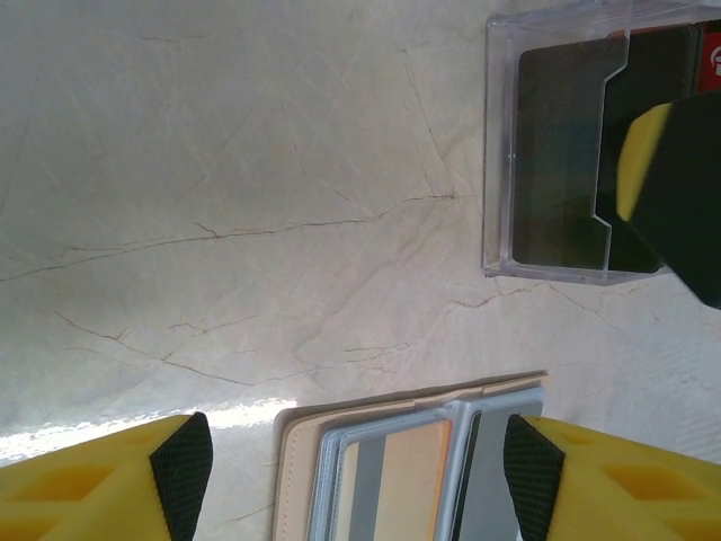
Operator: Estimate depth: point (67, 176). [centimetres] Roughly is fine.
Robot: 11 centimetres
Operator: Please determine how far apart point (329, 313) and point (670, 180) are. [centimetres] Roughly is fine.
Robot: 11 centimetres
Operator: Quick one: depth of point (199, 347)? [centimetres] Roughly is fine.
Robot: 14 centimetres
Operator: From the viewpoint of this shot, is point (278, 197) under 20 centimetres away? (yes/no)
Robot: yes
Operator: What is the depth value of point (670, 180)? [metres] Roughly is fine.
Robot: 0.12 metres
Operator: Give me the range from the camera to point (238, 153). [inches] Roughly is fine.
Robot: 5 inches
